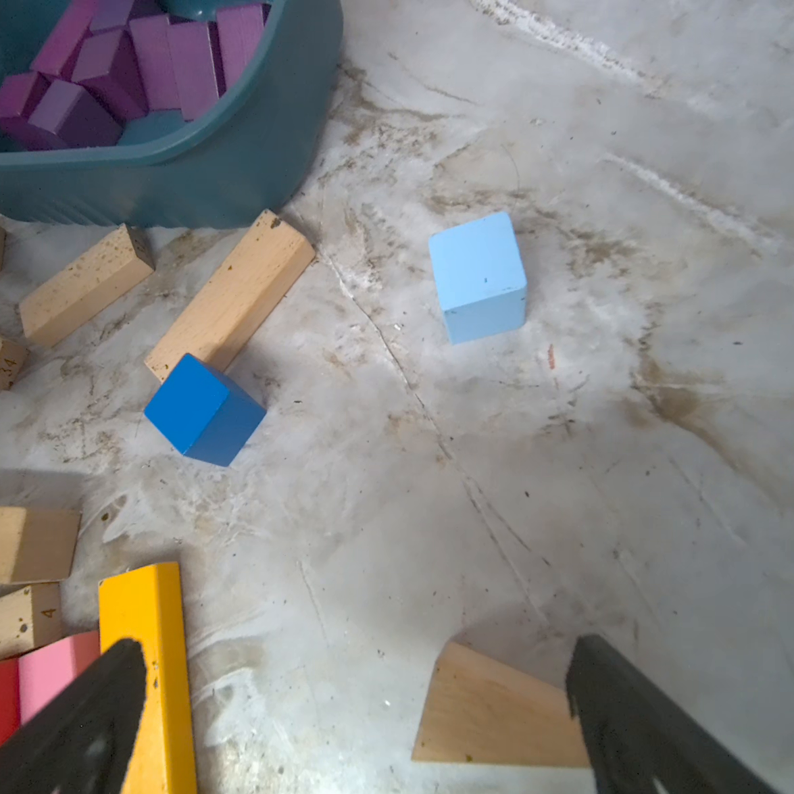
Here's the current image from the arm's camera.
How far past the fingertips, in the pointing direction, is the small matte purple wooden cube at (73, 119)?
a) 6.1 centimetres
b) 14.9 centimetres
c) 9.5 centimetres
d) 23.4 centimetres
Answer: d
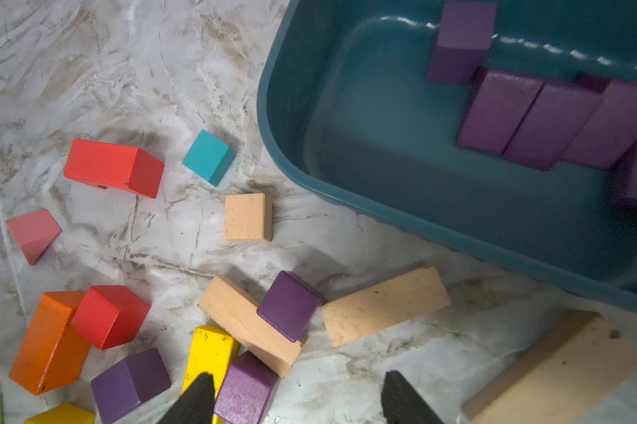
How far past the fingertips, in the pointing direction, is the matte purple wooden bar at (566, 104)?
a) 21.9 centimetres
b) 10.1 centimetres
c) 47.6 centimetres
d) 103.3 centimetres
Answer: b
